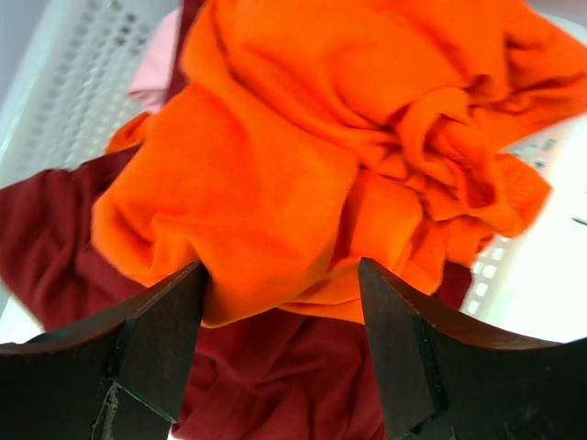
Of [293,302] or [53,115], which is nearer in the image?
[293,302]

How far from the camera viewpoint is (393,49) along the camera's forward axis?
5.69 inches

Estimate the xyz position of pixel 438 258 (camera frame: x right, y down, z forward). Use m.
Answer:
(0.071, 0.018, 0.178)

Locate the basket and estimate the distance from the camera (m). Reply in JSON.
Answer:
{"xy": [73, 63], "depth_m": 0.274}

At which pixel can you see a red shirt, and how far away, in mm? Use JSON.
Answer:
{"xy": [55, 228], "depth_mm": 234}

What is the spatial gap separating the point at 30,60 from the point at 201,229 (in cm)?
22.5

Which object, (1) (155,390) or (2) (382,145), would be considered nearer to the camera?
(1) (155,390)

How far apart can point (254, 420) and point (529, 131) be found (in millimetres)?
210

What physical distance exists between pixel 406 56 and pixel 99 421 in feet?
0.511

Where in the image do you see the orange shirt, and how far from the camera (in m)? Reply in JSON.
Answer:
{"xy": [303, 137], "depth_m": 0.158}

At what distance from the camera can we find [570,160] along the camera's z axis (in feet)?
0.558

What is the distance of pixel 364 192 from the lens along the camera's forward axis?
0.163 m

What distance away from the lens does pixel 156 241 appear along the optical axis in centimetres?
16.0

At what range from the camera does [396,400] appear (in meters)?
0.099

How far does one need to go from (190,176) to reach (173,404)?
9.3 cm

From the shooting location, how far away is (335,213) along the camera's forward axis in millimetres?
142

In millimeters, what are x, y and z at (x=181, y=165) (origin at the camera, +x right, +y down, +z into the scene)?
(-51, -26, 163)

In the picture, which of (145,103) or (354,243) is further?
(145,103)

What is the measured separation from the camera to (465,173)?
16.0 centimetres

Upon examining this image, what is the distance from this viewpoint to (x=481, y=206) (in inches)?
6.00
